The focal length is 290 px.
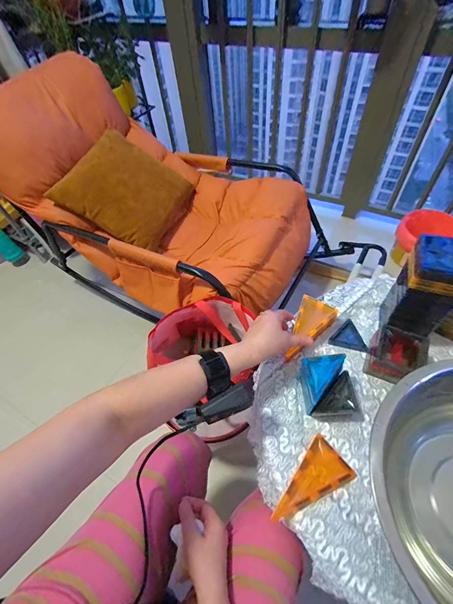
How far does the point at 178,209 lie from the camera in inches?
45.63

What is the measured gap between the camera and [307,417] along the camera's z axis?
50.0cm

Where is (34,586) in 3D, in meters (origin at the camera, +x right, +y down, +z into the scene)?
(-0.278, 0.412, 0.420)

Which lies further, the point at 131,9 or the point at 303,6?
the point at 131,9

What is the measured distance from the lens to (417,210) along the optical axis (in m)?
1.353

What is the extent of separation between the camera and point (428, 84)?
1.063m

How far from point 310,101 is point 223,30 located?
0.568m

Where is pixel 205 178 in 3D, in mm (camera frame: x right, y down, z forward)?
(-92, -537, 1262)

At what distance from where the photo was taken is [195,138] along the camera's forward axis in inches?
74.93

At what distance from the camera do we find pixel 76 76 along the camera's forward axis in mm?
1066

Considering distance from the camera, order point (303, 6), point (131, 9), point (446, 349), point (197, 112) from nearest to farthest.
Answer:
point (446, 349), point (303, 6), point (131, 9), point (197, 112)

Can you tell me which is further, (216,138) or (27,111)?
(216,138)

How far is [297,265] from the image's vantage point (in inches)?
46.65

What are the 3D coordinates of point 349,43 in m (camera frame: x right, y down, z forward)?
(0.467, -0.986, 1.106)

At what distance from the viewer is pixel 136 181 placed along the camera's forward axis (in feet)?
3.495

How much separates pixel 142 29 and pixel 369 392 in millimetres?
1852

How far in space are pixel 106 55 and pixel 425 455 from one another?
1973 millimetres

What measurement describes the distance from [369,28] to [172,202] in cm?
96.8

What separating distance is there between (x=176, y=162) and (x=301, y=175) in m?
0.607

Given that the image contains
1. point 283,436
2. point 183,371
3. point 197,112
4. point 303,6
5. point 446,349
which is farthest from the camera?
point 197,112

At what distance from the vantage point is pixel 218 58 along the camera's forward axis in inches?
57.42

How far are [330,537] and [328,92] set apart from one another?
4.711 ft
